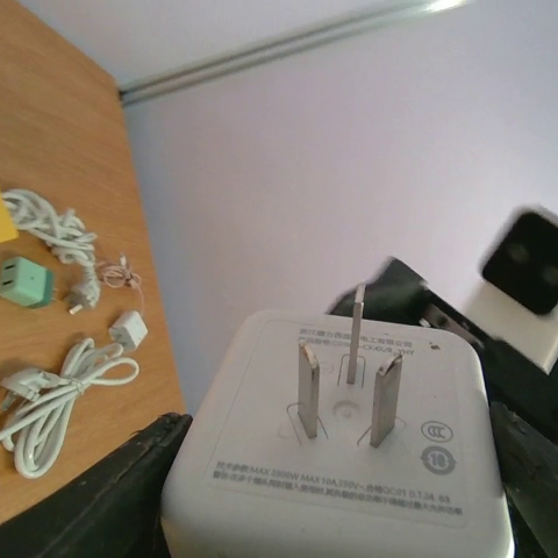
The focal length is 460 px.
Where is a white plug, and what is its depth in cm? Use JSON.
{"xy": [128, 330], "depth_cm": 60.8}
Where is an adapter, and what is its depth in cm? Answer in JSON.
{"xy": [334, 446], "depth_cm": 8.0}
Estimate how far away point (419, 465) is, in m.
0.078
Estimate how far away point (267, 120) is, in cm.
82.4
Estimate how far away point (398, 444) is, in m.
0.081
